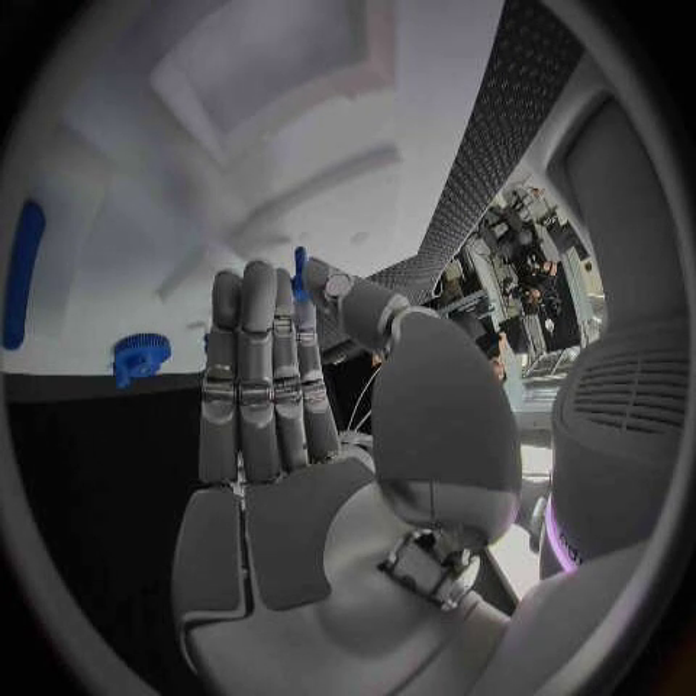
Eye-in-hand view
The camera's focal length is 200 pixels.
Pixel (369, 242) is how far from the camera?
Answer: 0.167 m
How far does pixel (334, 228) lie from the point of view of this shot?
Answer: 0.127 m
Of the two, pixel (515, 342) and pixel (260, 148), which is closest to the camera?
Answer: pixel (260, 148)
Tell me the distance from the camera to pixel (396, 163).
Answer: 0.096 m
